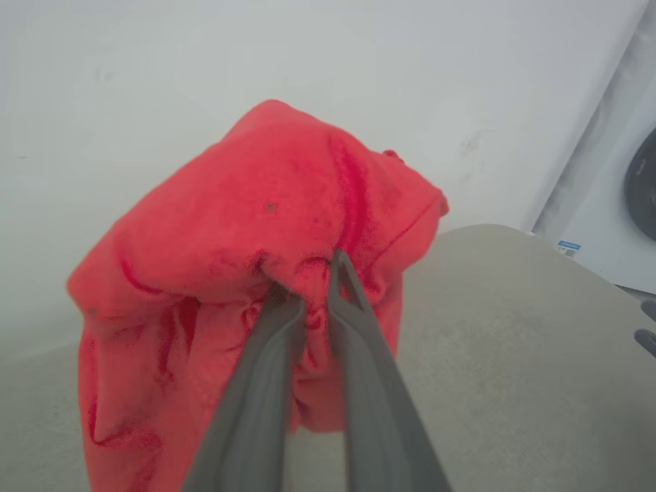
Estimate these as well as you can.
### Find the depth of point (x=525, y=370).
(a) 11.1 cm
(b) 39.2 cm
(c) 20.8 cm
(d) 5.9 cm
b

### Which is closer to where the photo was taken from, point (x=59, y=144) or point (x=433, y=121)?
(a) point (x=433, y=121)
(b) point (x=59, y=144)
b

### Point (x=475, y=21): more than 40 cm from the lens or not?
(a) Yes
(b) No
a

### From where this photo was taken, how far away is point (x=42, y=255)?
(a) 46.1 cm
(b) 22.3 cm
a

